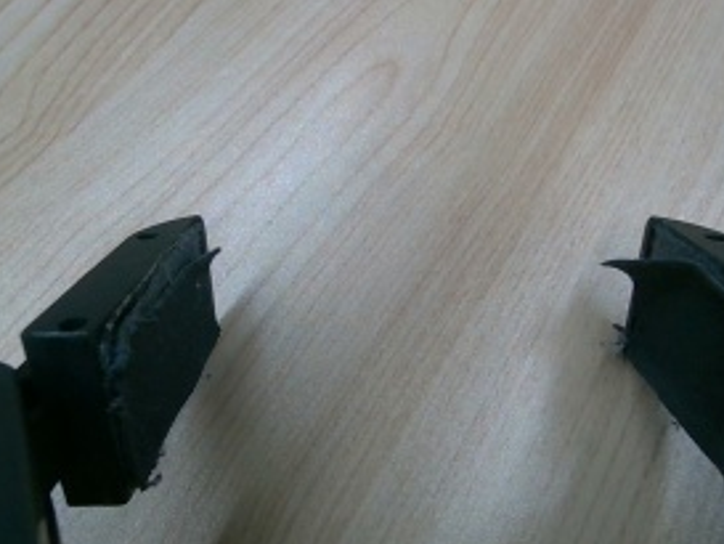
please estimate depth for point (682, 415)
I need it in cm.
8.5 centimeters
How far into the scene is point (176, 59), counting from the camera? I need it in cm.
13.1 centimeters
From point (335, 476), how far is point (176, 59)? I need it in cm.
9.7 centimeters
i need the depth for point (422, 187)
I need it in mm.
116 millimeters
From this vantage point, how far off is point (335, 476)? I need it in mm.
95 millimeters
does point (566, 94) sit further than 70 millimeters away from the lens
Yes
